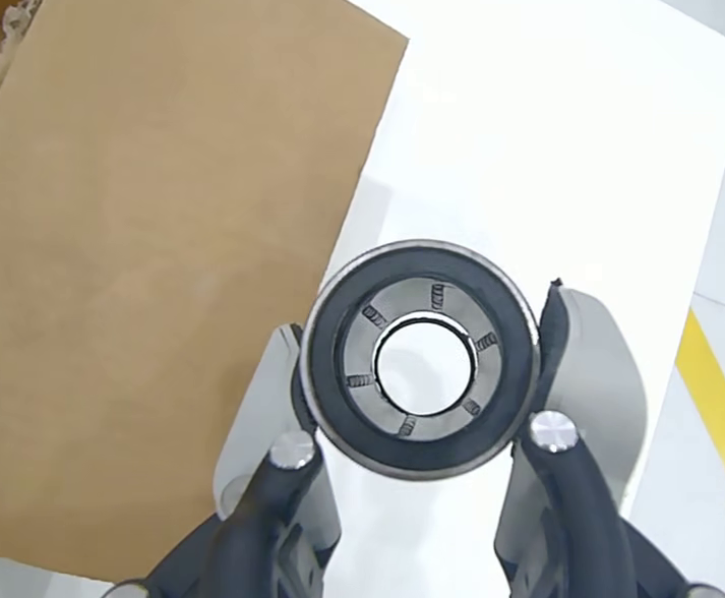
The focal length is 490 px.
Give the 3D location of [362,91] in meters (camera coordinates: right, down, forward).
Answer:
(-0.001, -0.079, 0.188)

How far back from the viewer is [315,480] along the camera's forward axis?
8.8 cm

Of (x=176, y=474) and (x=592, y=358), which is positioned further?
(x=176, y=474)

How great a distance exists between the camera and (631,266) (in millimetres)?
340

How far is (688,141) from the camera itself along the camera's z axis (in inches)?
13.74

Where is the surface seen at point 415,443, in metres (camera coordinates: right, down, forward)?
(0.010, 0.030, 0.100)

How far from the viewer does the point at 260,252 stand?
0.178 metres

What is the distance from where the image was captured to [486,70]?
1.144 ft

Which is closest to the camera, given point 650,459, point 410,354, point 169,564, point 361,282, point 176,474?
point 169,564

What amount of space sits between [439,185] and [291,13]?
176 mm

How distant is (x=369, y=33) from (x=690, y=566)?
1.125 metres

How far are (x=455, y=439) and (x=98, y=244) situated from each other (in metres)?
0.139

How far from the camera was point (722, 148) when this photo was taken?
349 mm

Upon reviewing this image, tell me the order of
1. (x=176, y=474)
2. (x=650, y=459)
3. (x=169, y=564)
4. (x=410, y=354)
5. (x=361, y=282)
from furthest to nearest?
(x=650, y=459) > (x=410, y=354) > (x=176, y=474) > (x=361, y=282) > (x=169, y=564)

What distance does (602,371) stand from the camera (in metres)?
0.090

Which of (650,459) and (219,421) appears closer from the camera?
(219,421)

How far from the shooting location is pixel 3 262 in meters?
0.172

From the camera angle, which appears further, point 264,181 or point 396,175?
point 396,175

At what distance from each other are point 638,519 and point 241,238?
995mm

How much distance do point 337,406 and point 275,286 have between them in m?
0.084

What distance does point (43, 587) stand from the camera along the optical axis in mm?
306

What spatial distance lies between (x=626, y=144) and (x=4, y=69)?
36.5 cm

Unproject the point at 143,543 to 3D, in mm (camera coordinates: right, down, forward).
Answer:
(-74, 82, 169)
